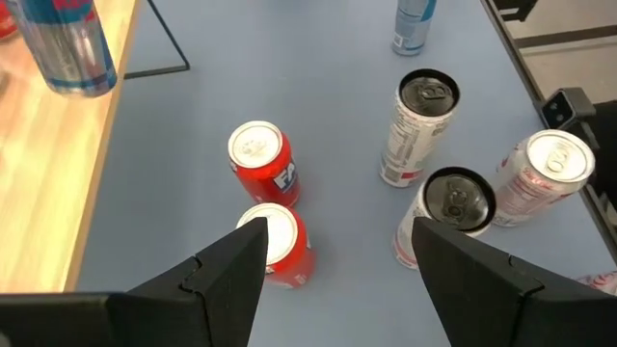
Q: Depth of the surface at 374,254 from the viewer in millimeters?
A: 361 millimetres
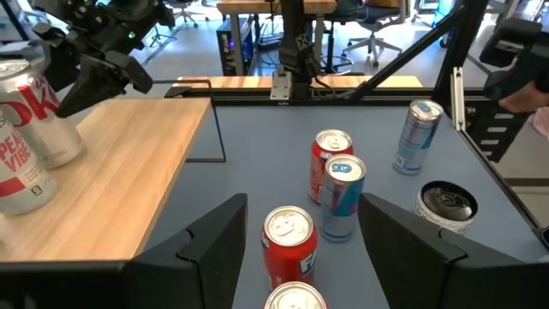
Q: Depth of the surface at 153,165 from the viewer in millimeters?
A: 359 millimetres
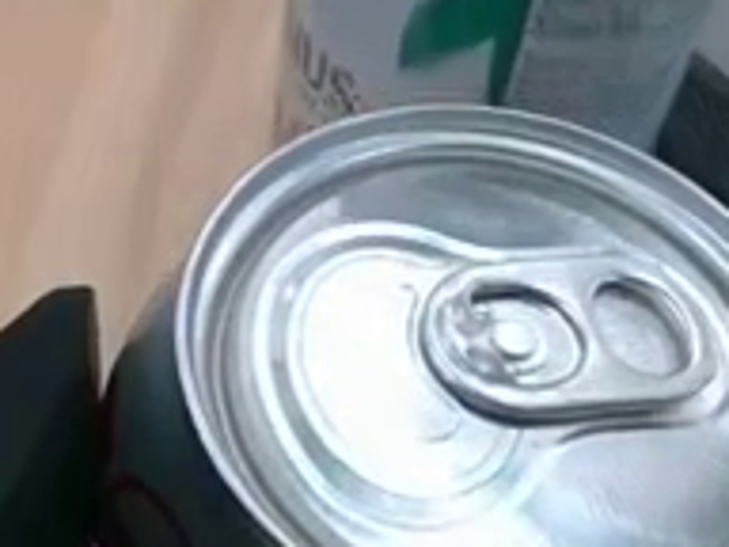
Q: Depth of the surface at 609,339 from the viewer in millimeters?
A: 102 millimetres
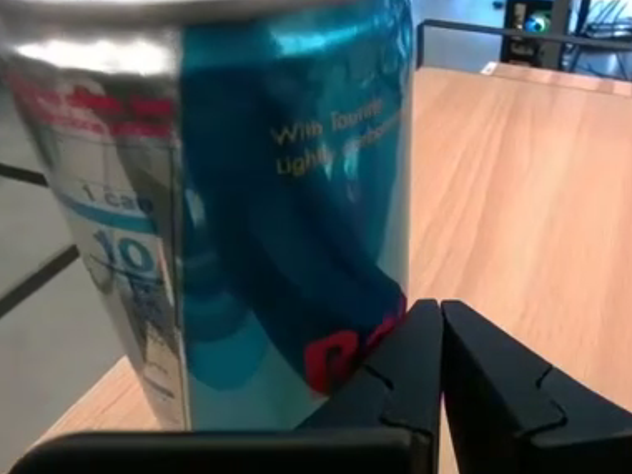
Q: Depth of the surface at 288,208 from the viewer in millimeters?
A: 75 millimetres
